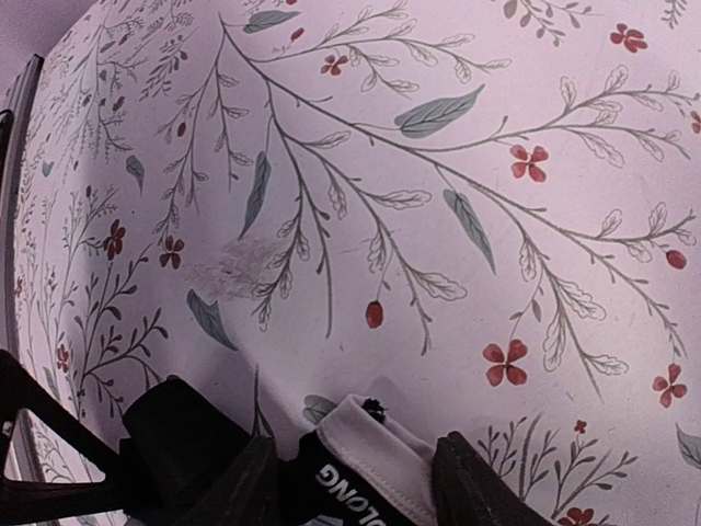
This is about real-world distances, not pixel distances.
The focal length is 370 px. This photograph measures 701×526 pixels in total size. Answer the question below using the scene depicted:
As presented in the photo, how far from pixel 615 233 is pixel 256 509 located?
122mm

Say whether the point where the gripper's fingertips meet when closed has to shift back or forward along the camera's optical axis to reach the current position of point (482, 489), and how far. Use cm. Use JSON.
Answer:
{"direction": "back", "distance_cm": 3.1}

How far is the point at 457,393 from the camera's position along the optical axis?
0.327 ft

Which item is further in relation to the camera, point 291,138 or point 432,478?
point 291,138

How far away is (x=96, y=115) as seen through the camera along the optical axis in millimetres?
198

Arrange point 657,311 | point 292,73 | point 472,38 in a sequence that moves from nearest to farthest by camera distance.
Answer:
point 657,311, point 472,38, point 292,73

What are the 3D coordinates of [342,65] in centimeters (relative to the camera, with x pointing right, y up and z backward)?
(-0.4, 8.0, -13.9)

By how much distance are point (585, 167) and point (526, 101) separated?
0.031m

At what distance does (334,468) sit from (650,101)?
0.162m

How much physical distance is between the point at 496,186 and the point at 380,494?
9.7 centimetres

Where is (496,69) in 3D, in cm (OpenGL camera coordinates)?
(5.3, 7.0, -11.7)

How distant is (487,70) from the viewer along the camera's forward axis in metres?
0.118

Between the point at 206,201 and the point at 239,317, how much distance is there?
0.169ft

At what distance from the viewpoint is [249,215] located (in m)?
0.135

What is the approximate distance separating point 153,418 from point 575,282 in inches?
5.51

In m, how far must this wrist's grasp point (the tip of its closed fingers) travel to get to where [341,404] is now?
0.016

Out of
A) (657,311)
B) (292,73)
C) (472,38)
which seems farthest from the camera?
(292,73)

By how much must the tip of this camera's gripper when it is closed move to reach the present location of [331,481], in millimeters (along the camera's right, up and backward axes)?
(-7, -11, 0)

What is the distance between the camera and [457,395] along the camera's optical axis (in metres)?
0.100

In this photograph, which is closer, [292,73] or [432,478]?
[432,478]

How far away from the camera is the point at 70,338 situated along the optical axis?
159 mm

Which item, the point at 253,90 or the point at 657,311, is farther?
the point at 253,90

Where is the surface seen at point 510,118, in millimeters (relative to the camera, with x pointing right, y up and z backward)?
(53, 47, -112)

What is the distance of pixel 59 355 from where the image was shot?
0.161m

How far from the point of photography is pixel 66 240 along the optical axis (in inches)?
7.00

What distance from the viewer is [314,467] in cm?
9.7

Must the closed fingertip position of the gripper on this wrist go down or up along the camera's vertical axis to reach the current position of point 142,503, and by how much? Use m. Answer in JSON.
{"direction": "down", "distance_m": 0.049}
